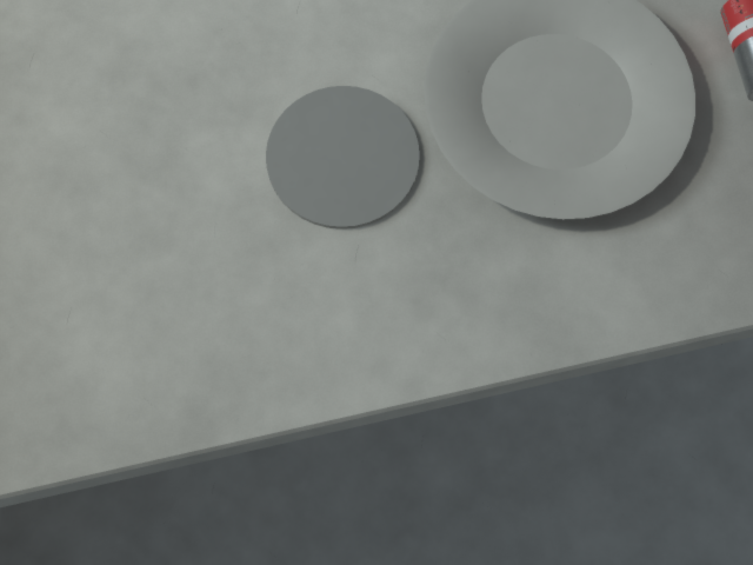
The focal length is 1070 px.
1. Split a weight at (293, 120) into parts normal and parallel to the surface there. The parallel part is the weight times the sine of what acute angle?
Approx. 0°.
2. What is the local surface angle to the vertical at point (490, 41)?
Approx. 66°.
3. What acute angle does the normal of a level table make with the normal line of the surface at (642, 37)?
Approx. 12°.
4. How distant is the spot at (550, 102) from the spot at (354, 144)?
Approx. 12 cm.
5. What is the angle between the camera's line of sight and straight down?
Approx. 18°.
